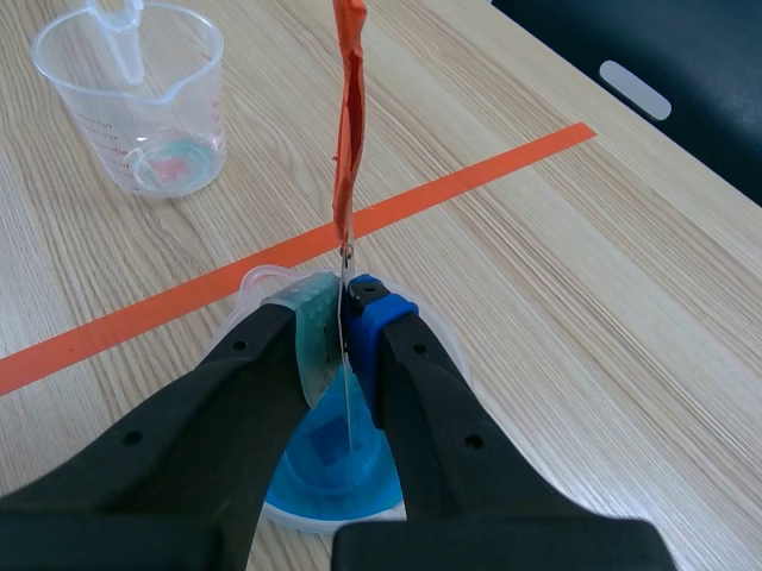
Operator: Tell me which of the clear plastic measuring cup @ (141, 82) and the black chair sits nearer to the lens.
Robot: The clear plastic measuring cup, I think.
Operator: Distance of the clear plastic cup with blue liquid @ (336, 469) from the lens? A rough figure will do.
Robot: About 0.21 m from the camera.
